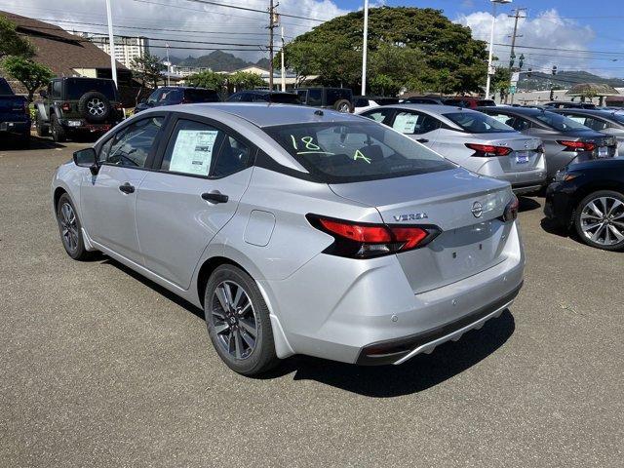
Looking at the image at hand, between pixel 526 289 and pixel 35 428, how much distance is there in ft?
12.9

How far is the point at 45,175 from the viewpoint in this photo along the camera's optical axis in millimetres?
10633

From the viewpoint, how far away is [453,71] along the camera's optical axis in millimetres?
58375

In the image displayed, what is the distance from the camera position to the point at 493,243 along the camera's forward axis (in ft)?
10.3

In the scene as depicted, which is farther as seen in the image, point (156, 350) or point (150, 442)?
point (156, 350)

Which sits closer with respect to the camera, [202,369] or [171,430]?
[171,430]

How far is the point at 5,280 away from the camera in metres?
4.76

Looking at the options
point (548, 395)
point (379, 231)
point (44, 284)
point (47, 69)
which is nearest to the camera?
point (379, 231)

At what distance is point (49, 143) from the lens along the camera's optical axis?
16484 millimetres

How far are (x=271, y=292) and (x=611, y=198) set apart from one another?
16.1ft

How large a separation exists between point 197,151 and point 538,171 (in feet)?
18.9

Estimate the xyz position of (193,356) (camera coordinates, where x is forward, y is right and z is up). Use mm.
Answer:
(3455, -778, -804)

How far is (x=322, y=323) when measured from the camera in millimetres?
2646

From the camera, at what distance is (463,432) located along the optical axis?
8.86ft

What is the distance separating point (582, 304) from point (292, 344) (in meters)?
2.84

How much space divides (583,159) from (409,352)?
709 centimetres

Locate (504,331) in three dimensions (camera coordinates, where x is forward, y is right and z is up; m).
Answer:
(3.85, 1.41, -0.71)

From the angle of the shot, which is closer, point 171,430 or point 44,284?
point 171,430

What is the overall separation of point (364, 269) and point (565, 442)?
1348mm

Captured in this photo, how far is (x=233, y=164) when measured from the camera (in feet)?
10.6

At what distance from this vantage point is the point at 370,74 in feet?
160

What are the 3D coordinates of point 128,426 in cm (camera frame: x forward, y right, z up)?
(274, -96, -100)

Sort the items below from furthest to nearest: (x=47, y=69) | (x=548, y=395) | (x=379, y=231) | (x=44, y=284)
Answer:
(x=47, y=69) > (x=44, y=284) > (x=548, y=395) > (x=379, y=231)
